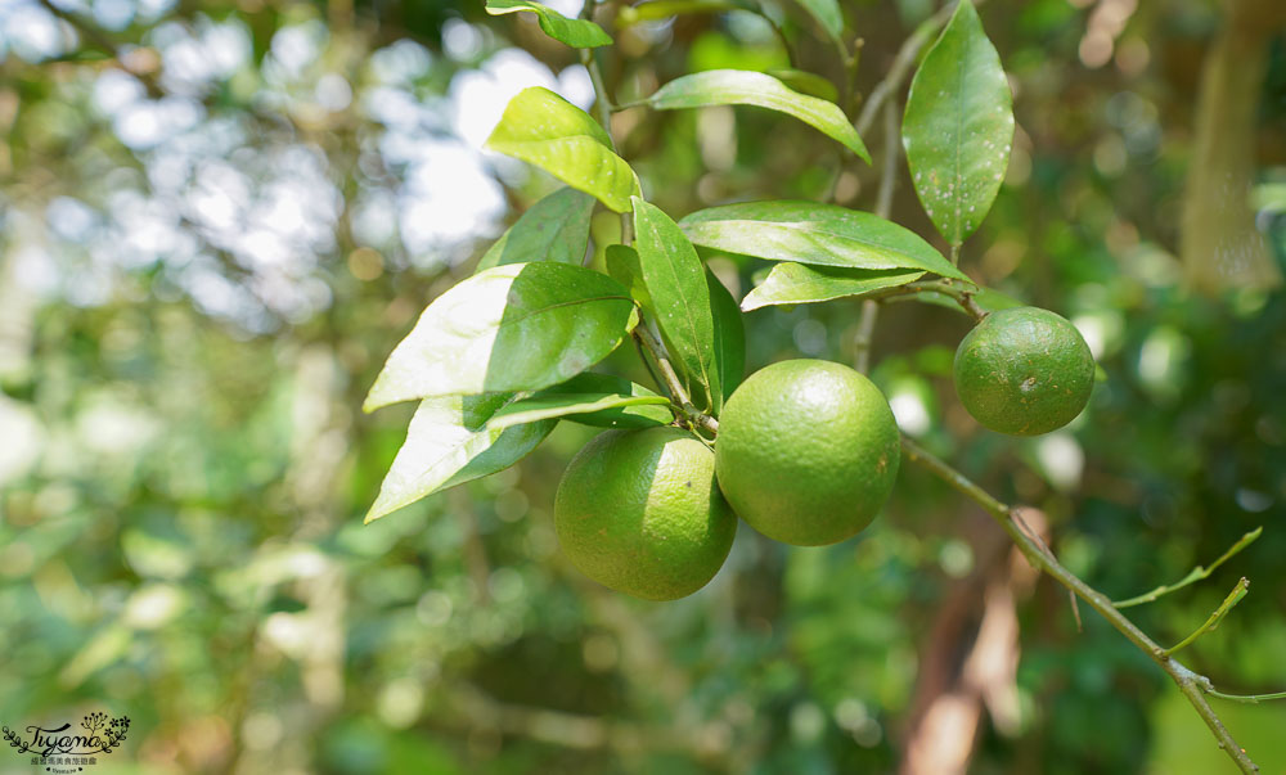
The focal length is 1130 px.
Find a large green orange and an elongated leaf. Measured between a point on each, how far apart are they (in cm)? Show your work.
Large green orange: at (806, 451), depth ≈ 30.5 cm
Elongated leaf: at (813, 237), depth ≈ 32.9 cm
Offset across the image ≈ 6.1 cm
Depth offset = 32.9 - 30.5 = 2.4 cm
Distance = √(offset across the image² + depth offset²) = √(6.1² + 2.4²) = 6.6 cm
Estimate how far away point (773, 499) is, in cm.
30.7
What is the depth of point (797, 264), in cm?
32.3
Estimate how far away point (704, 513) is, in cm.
32.7
